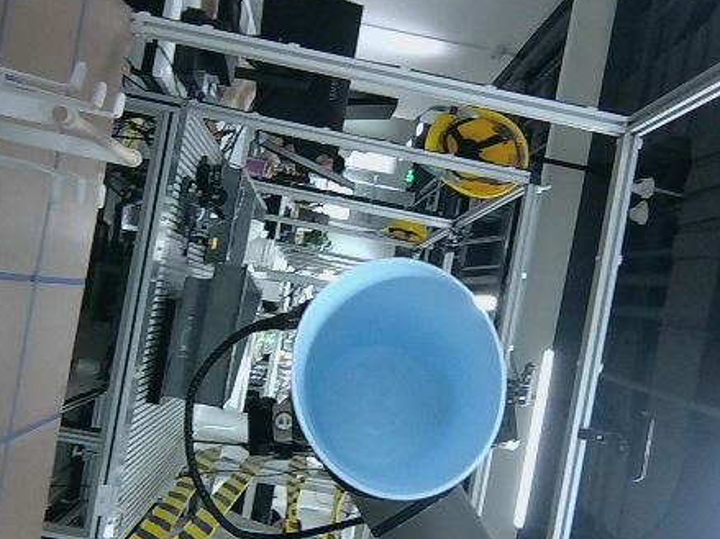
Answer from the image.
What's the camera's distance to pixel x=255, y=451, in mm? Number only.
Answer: 350
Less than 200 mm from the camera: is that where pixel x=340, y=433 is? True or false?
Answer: false
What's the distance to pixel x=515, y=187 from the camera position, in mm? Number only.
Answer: 2104
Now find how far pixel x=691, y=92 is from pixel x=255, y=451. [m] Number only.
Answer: 1.04
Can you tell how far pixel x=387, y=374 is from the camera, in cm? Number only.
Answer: 32
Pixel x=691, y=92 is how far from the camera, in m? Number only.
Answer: 1.16
